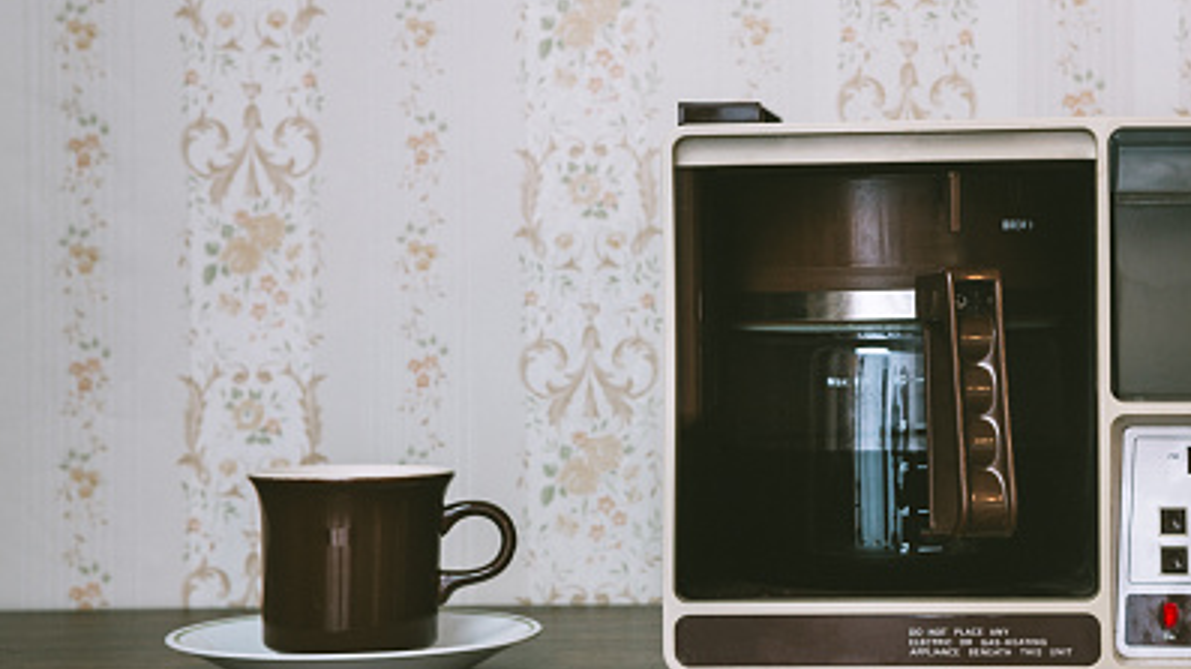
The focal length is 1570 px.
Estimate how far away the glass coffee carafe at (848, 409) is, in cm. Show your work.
Edge pixels: (886, 164), (886, 596)
True size ~ 29.1 cm
Size in pixels = 596 - 164 = 432 px
Distance from the camera = focal length * true size / size in pixels = 1570 * 29.1 / 432 = 105.8 cm
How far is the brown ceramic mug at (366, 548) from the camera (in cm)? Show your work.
Edge pixels: (261, 558), (513, 558)
True size ~ 16.6 cm
Size in pixels = 513 - 261 = 252 px
Distance from the camera = focal length * true size / size in pixels = 1570 * 16.6 / 252 = 103.4 cm
